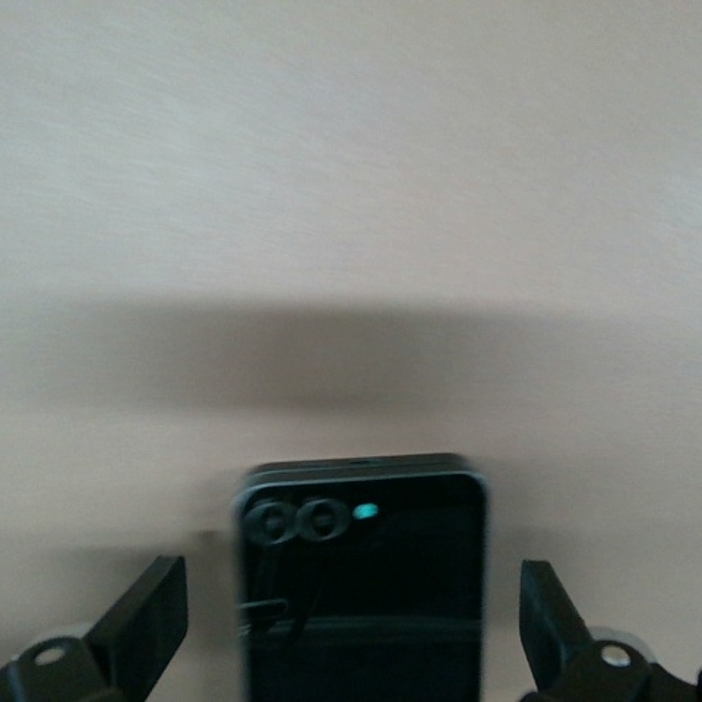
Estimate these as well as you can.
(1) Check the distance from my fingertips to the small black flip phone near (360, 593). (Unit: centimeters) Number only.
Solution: 1.6
